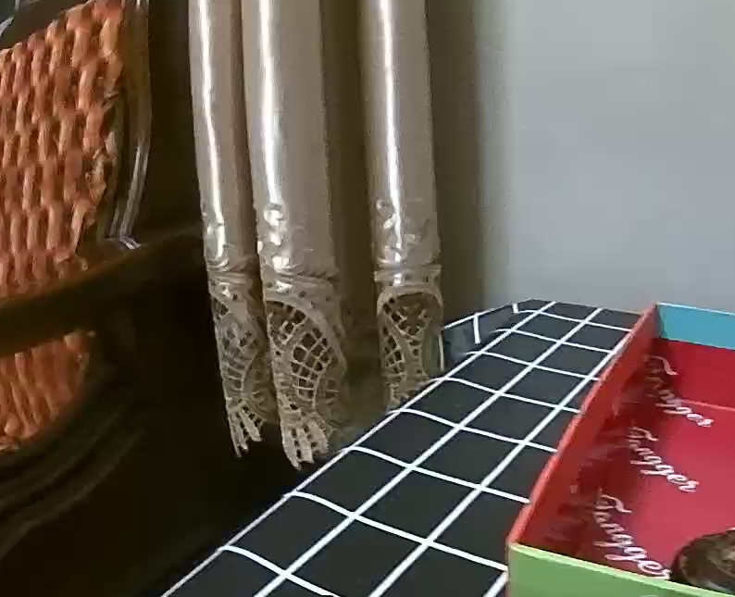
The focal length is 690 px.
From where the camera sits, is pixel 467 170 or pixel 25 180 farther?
pixel 25 180

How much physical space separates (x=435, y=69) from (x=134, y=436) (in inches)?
17.95

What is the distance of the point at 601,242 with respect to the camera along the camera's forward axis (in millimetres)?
573

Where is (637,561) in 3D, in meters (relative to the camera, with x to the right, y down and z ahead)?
(0.105, 0.101, 0.241)

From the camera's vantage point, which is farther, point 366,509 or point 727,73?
point 727,73

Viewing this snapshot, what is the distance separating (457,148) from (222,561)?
1.524 feet

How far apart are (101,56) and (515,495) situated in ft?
2.08

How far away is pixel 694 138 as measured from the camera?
0.50 metres

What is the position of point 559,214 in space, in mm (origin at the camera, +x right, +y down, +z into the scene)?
(166, -78, 592)

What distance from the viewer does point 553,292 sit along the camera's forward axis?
615mm

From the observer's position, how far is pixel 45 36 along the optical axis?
756 mm

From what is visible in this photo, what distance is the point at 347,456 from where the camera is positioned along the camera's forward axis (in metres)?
0.35

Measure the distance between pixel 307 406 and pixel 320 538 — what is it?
30.9cm

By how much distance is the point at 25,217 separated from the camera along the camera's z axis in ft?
2.49

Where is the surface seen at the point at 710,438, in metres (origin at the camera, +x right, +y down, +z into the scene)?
(0.178, 0.069, 0.324)

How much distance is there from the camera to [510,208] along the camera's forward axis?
62.0 cm

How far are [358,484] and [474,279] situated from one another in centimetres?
37.3

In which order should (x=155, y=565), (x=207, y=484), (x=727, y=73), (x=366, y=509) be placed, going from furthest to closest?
(x=207, y=484) > (x=155, y=565) > (x=727, y=73) > (x=366, y=509)

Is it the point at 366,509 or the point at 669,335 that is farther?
the point at 669,335

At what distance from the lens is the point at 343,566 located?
26.3 cm

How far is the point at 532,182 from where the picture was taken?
60.1 cm

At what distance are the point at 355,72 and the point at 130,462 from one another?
0.42 meters

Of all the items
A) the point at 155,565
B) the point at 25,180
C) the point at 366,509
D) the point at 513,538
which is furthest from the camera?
the point at 25,180
